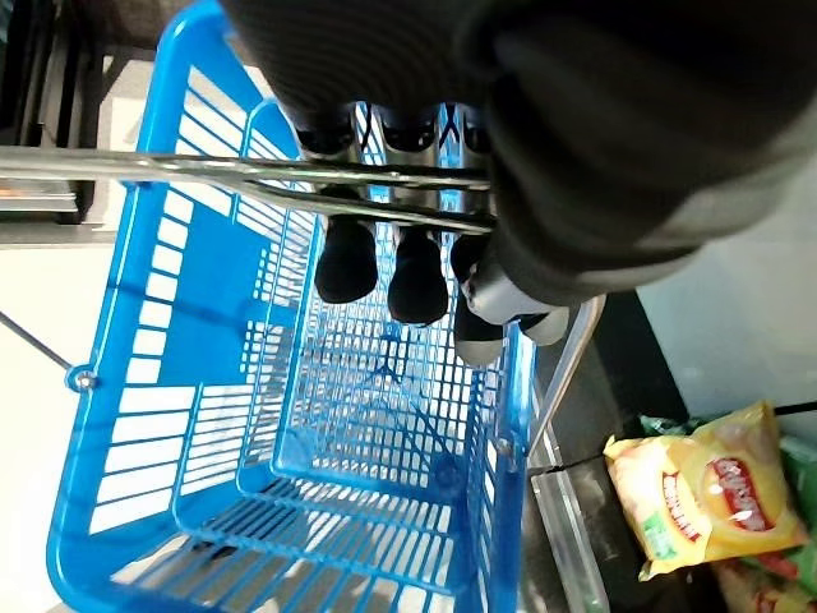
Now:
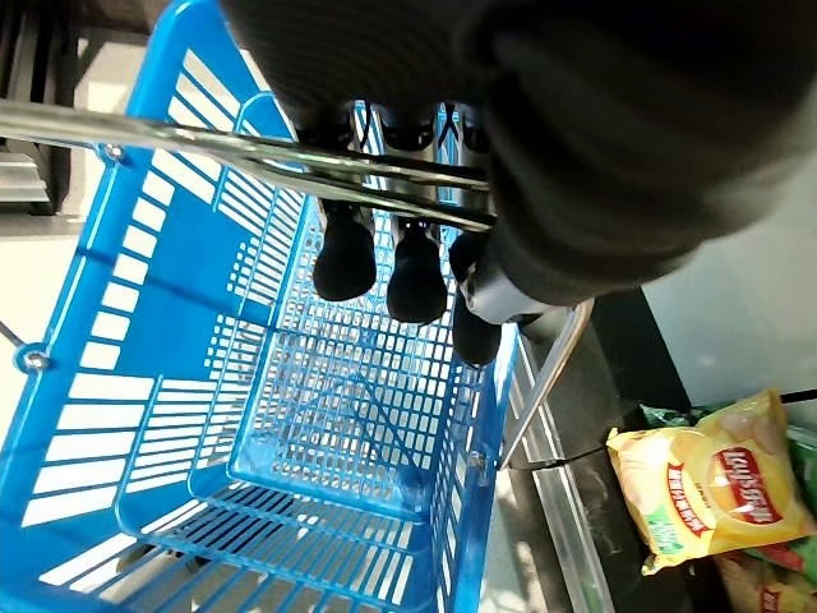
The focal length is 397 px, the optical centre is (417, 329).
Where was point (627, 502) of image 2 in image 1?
[623, 508]
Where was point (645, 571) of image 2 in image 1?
[641, 577]
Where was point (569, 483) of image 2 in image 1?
[567, 489]
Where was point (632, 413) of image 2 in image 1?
[631, 422]
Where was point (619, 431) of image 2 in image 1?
[616, 439]
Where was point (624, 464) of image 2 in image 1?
[621, 471]
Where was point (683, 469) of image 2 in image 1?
[678, 477]
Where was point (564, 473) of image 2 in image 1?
[562, 479]
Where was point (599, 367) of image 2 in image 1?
[598, 376]
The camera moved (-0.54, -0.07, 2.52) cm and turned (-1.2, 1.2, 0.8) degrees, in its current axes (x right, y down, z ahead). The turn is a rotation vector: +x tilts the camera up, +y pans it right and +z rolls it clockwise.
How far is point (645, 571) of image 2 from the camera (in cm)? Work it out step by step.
Same point in image 1: (641, 577)
Lens distortion: small
With the camera's turn undone = (641, 577) rotated by (1.2, -1.2, -0.8) degrees = (631, 560)
Parallax in x = 631 - 645 = -14 px
Pixels from centre = 631 - 417 = 214 px
Depth = (focal length × move right - pixels from centre × move ahead) / parallax = (397 × (-0.54) - 214 × 2.52) / (-14) = (-214.38 - 539.28) / (-14) = -753.66 / (-14) = 53.8 cm
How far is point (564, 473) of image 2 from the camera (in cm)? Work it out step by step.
Same point in image 1: (562, 479)
Lens distortion: small
With the camera's turn undone = (562, 479) rotated by (1.2, -1.2, -0.8) degrees = (554, 467)
Parallax in x = 554 - 564 = -10 px
Pixels from centre = 554 - 417 = 137 px
Depth = (focal length × move right - pixels from centre × move ahead) / parallax = (397 × (-0.54) - 137 × 2.52) / (-10) = (-214.38 - 345.24) / (-10) = -559.62 / (-10) = 56.0 cm
